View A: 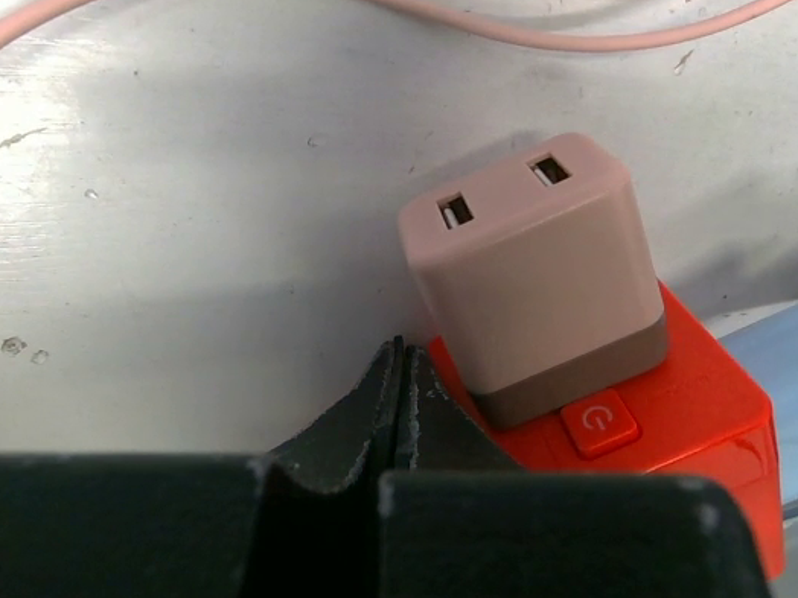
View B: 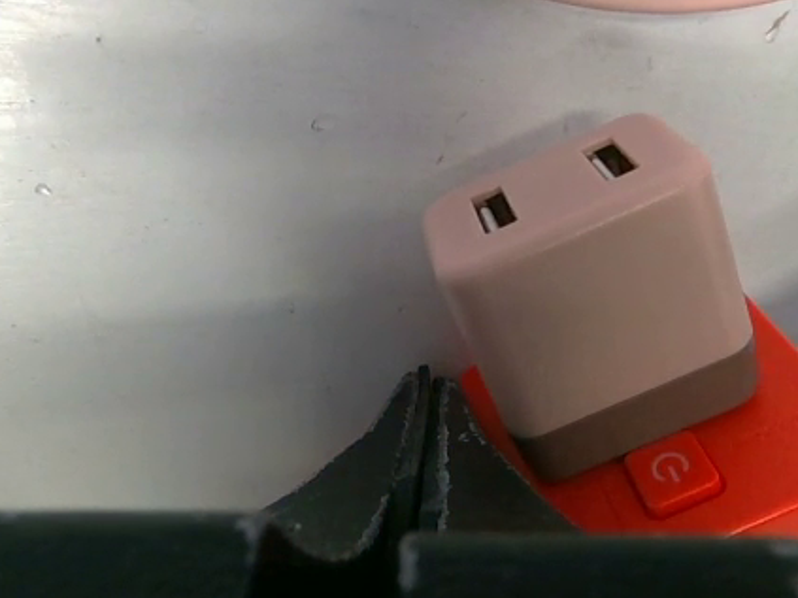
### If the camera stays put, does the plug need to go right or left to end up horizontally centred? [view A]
left

